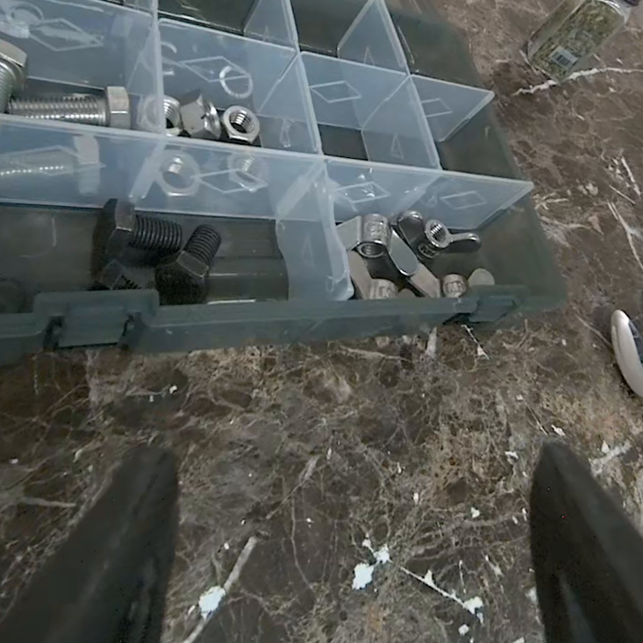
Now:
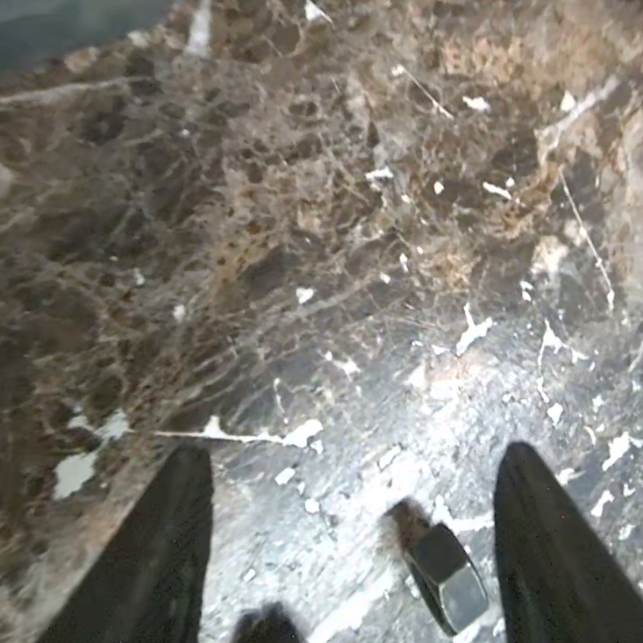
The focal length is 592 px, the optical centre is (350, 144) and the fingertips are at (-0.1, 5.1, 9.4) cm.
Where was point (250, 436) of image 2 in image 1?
[446, 592]
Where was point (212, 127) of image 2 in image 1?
[435, 397]
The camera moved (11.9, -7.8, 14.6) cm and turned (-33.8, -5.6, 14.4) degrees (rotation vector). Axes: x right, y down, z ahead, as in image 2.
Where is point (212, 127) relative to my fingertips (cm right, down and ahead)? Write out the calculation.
Match in image 1: (435, 397)
Lens distortion: small
Corrected for the turn = (435, 397) rotated by (33.8, 5.6, -14.4) degrees = (505, 2)
Disparity in x = 505 - 212 = 293 px
Pixels from centre = 505 - 350 = 155 px
Depth = (focal length * move right - pixels from centre * move ahead) / disparity = (592 * 11.9 - 155 * 14.6) / 293 = (7044.8 - 2263) / 293 = 4781.8 / 293 = 16.3 cm
Right of the camera = (x - centre x) * depth / focal length = (212 - 350) * 16.3 / 592 = -3.8 cm
Down from the camera = (y - centre y) * depth / focal length = (127 - 144) * 16.3 / 592 = -0.5 cm
From the fingertips = (right, down, depth) - fingertips = (-3.8, -0.5, 16.3) - (-0.1, 5.1, 9.4) = (-3.7, -5.6, 6.9) cm
Between the fingers? no
